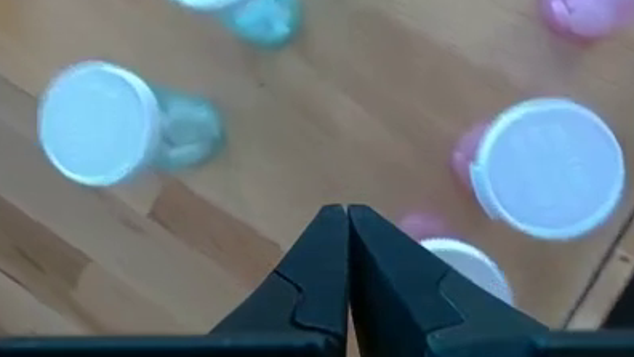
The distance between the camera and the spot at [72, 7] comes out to 7 inches.
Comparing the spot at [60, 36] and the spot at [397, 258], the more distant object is the spot at [60, 36].
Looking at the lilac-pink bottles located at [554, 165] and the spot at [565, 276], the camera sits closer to the lilac-pink bottles located at [554, 165].
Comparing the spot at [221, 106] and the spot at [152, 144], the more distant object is the spot at [221, 106].
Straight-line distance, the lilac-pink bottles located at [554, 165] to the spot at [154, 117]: 3 inches.
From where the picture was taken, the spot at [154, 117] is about 4 inches away.
